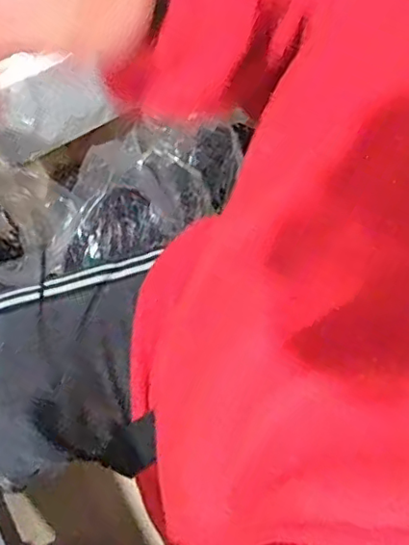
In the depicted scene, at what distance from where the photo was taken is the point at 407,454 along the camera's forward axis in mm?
218

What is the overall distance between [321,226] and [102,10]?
0.131 meters

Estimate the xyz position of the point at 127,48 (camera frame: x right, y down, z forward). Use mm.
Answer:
(-31, -89, 220)

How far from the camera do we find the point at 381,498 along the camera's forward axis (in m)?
0.228

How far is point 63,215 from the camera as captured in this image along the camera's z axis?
2.622 feet

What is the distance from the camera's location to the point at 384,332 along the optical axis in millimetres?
227

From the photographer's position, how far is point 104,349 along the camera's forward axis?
1.579 feet

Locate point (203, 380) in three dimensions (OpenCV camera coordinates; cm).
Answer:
(-0.3, 5.8, 35.3)

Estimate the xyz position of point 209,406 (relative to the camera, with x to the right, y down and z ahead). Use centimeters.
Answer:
(0.0, 7.0, 34.4)

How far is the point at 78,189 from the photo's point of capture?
2.476ft

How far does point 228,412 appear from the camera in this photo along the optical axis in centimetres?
32.4

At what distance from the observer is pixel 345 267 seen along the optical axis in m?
0.248

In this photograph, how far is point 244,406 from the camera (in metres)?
0.309
